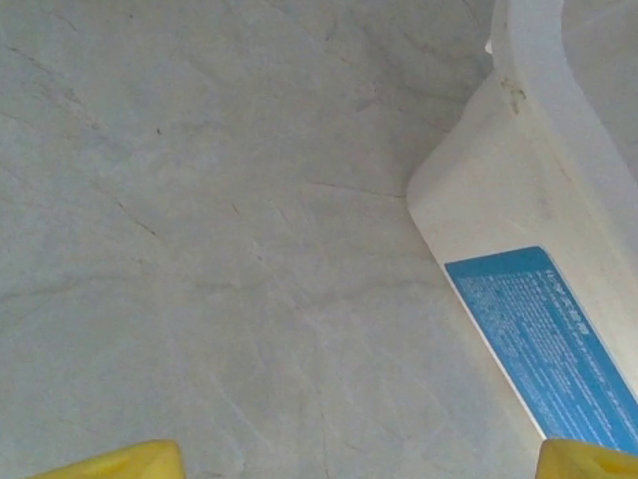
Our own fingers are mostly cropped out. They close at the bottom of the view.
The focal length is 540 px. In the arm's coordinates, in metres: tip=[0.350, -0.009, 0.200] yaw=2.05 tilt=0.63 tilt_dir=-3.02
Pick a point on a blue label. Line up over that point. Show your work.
Blue label: pixel (557, 363)
Going straight down, the gripper lands at: (266, 384)
Error right in the image ~ 0.104 m
Error up in the image ~ 0.013 m
Image right, in the arm's axes = (cos(yaw), sin(yaw)) = (cos(2.05), sin(2.05)) = (-0.461, 0.887)
Image up, in the arm's axes = (-sin(yaw), cos(yaw)) = (-0.887, -0.461)
Move = error right * image right + error up * image up = 0.104 * (-0.461, 0.887) + 0.013 * (-0.887, -0.461) = (-0.059, 0.086) m
Goal = tip + move = (0.350, -0.009) + (-0.059, 0.086) = (0.291, 0.077) m
Length of the move = sqrt((-0.059)**2 + 0.086**2) = 0.104 m
Lined up already (within 0.02 m)? 0.104 >= 0.02, so no
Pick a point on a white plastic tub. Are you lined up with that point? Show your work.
White plastic tub: pixel (627, 139)
Going straight down, the gripper lands at: (266, 384)
Error right in the image ~ 0.208 m
Error up in the image ~ 0.138 m
Image right, in the arm's axes = (cos(yaw), sin(yaw)) = (cos(2.05), sin(2.05)) = (-0.461, 0.887)
Image up, in the arm's axes = (-sin(yaw), cos(yaw)) = (-0.887, -0.461)
Move = error right * image right + error up * image up = 0.208 * (-0.461, 0.887) + 0.138 * (-0.887, -0.461) = (-0.218, 0.121) m
Goal = tip + move = (0.350, -0.009) + (-0.218, 0.121) = (0.132, 0.112) m
Length of the move = sqrt((-0.218)**2 + 0.121**2) = 0.249 m
Lined up (within 0.02 m)? 0.249 >= 0.02, so no
